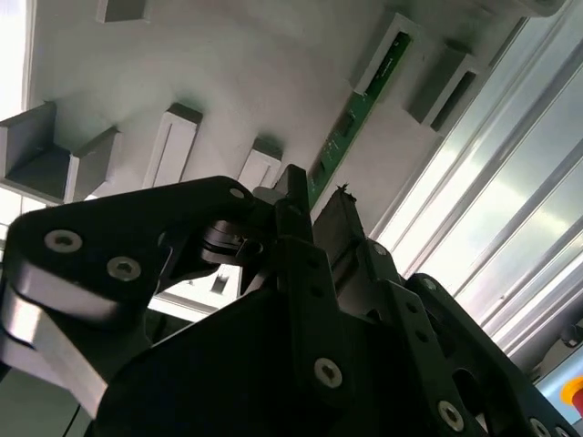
Please compute the straight-line distance between the spot at pixel (344, 176) and the spot at pixel (471, 248). Answer in centimeters.

10.9 cm

I'd like the distance from the camera to the spot at pixel (182, 111). Answer in centimeters.

18.5 cm

Estimate the camera's range to the spot at pixel (344, 176). Answer in centimeters.

21.0 cm

